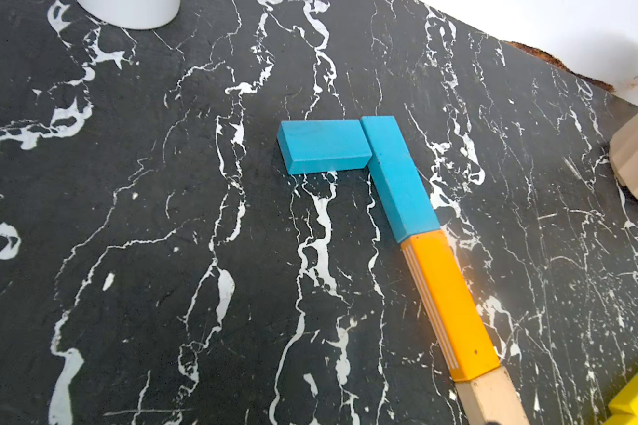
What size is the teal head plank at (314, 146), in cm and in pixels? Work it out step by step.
Actual span ~ 6.1 cm
Opposite edges: (280, 147), (368, 145)
Apparent span = sqrt((368 - 280)**2 + (147 - 145)**2) = 88 px
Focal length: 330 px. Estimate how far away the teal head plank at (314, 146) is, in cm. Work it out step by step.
Distance = focal length * actual span / apparent span = 330 * 6.1 / 88 = 22.9 cm
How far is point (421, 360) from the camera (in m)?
0.20
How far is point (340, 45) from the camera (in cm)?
28.1
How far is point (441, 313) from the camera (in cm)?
19.7
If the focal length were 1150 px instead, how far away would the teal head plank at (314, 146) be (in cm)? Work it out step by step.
Distance = focal length * actual span / apparent span = 1150 * 6.1 / 88 = 79.7 cm
